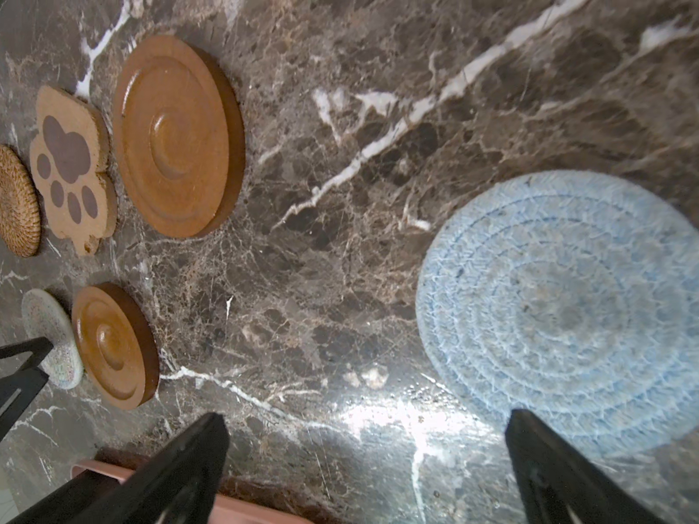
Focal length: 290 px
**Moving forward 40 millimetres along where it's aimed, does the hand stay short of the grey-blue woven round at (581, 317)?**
Nope.

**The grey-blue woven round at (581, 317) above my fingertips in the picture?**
Yep.

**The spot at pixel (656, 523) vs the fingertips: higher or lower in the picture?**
Lower.

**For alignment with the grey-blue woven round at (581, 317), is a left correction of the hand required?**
Nope.

